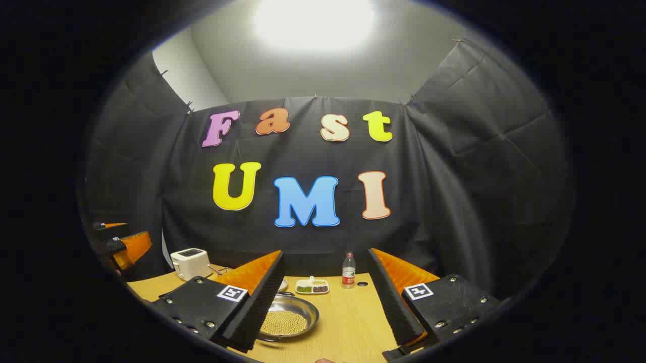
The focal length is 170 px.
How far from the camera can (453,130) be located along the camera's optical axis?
0.638m

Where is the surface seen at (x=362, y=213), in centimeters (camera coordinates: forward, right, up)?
(85.7, 21.0, -17.5)

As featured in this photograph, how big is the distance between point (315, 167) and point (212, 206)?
2.246ft

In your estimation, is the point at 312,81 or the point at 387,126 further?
the point at 312,81

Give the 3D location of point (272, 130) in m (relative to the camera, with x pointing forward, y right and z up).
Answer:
(0.969, -0.337, 0.402)

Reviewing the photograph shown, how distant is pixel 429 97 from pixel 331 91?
6.941 feet

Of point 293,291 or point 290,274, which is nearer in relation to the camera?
point 293,291

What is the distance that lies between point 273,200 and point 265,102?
0.830 meters

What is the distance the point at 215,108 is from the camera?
3.223 feet

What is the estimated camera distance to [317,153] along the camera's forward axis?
93.0 cm

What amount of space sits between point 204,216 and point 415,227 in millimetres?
1283

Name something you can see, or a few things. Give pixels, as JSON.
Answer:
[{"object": "table", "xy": [353, 322]}, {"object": "pot", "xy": [287, 319]}]

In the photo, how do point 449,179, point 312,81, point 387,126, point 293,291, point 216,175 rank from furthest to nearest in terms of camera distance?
1. point 312,81
2. point 387,126
3. point 216,175
4. point 449,179
5. point 293,291

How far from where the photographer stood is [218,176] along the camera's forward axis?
860 mm

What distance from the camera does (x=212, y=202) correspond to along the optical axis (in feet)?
2.681

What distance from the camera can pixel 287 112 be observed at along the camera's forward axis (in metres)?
1.012

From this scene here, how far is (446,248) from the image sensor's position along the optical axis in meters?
0.625

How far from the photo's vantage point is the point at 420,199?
845 millimetres
